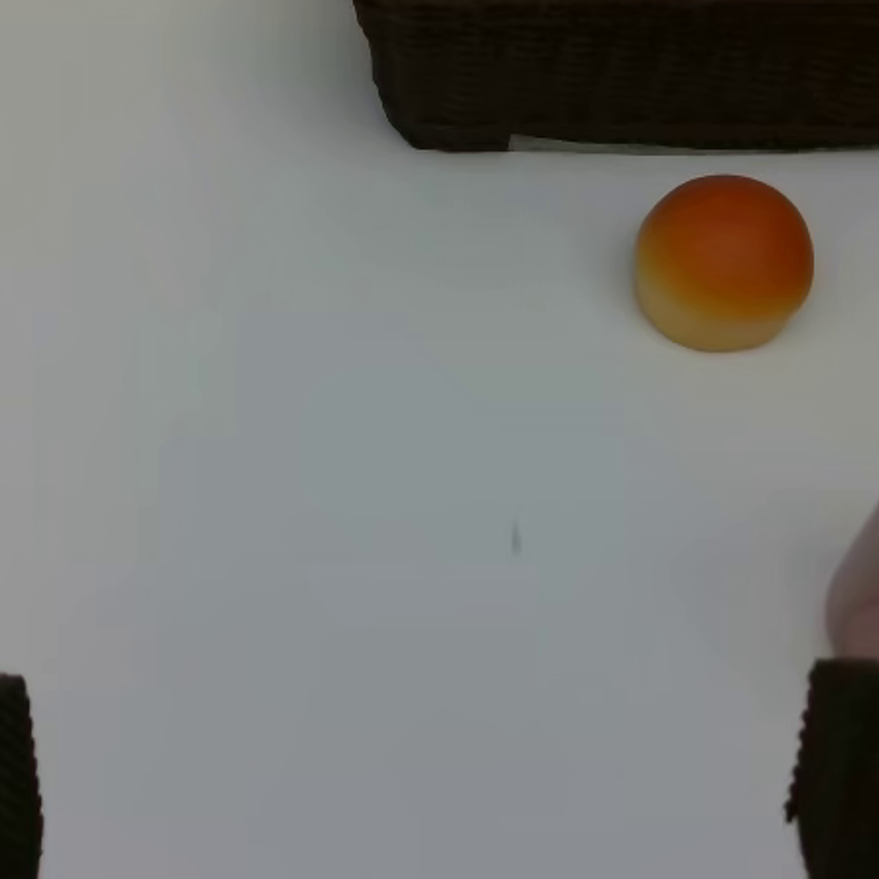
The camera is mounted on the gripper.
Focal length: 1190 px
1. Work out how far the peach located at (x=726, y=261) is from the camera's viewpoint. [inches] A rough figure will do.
Close to 17 in.
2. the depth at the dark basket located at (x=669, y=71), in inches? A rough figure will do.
It's 19 in away.
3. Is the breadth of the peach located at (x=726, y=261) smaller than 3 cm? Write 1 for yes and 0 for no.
0
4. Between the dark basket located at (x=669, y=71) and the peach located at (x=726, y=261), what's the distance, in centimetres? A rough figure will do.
That's roughly 9 cm.
